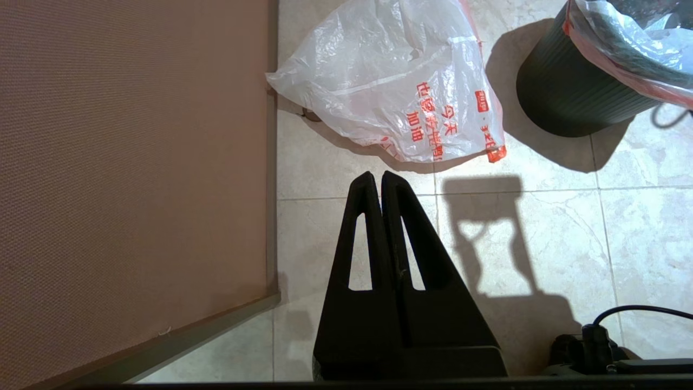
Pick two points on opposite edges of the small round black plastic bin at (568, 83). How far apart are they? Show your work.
Actual size ≈ 18.4 cm
Opposite edges: (533, 48), (609, 125)
Size in the image = sqrt((609 - 533)^2 + (125 - 48)^2) = 108 px
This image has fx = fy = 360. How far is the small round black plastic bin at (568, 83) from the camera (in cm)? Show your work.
Depth = focal length * actual size / size in the image = 360 * 18.4 / 108 = 61.3 cm
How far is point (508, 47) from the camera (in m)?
0.72
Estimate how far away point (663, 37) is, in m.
0.42
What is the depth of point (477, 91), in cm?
58.8
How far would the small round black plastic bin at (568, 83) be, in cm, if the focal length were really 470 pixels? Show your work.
Depth = focal length * actual size / size in the image = 470 * 18.4 / 108 = 80.1 cm
